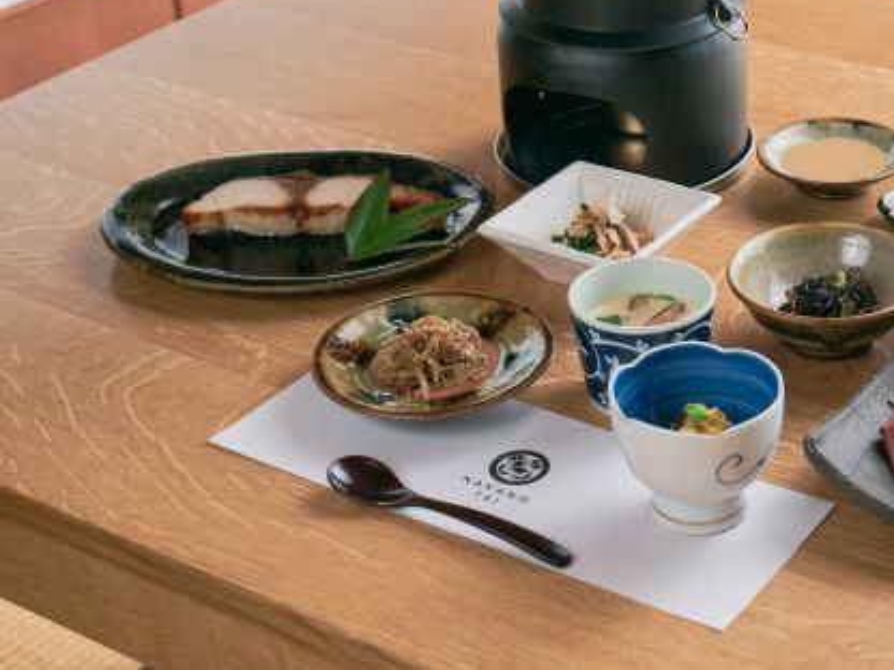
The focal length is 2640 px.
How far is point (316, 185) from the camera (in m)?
1.66
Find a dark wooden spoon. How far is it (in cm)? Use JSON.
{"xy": [398, 494], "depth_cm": 136.8}
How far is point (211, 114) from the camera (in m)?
1.82
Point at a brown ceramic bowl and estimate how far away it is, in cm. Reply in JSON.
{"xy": [824, 258], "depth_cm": 153.9}
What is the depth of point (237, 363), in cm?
149.7
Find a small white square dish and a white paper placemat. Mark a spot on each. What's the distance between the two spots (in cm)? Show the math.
Small white square dish: at (592, 187), depth: about 163.4 cm
White paper placemat: at (546, 501), depth: about 137.0 cm
Gap across the image: about 16.5 cm
Depth gap = 163.4 - 137.0 = 26.4 cm
Distance = sqrt(gap across the image^2 + depth gap^2) = sqrt(16.5^2 + 26.4^2) = 31.1 cm
